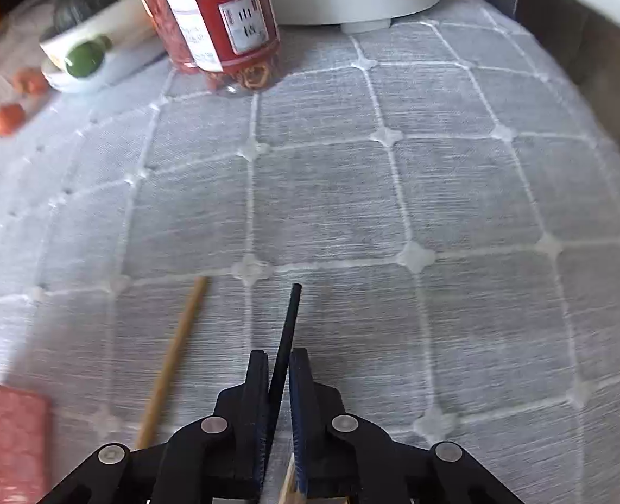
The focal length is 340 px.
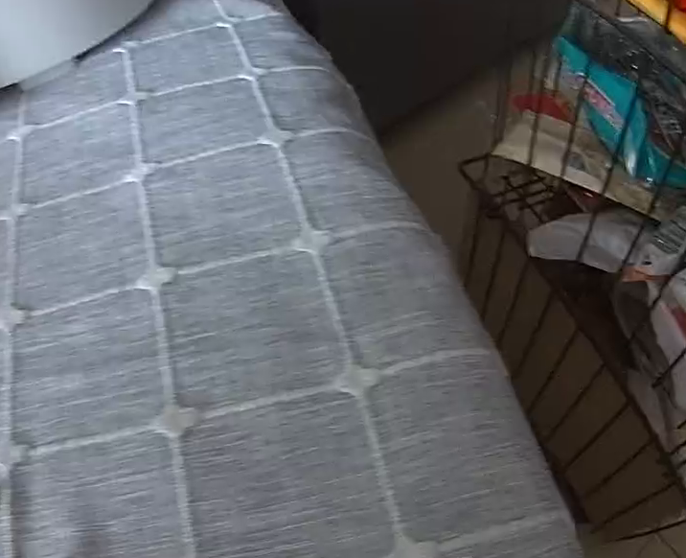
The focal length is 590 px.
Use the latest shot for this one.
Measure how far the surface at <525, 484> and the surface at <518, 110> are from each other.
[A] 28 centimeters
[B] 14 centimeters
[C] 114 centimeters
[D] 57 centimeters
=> A
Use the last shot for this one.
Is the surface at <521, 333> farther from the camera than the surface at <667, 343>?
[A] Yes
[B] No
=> A
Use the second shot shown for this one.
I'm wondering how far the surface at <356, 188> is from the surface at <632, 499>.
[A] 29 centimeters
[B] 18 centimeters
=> A
